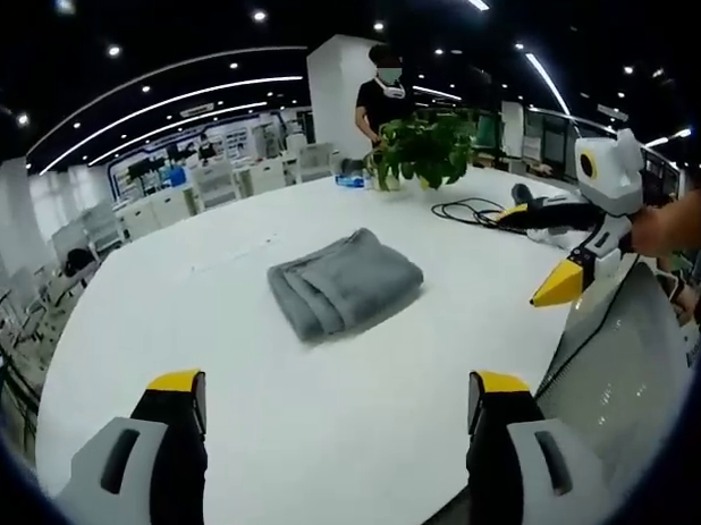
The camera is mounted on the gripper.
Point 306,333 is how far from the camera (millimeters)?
Approximately 296 mm.
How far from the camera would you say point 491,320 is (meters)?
Approximately 0.298 m.
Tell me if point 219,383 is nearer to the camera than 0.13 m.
Nope.
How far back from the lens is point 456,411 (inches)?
Approximately 7.7 in.
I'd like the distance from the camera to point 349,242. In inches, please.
Approximately 17.0 in.
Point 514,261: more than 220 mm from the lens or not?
Yep.
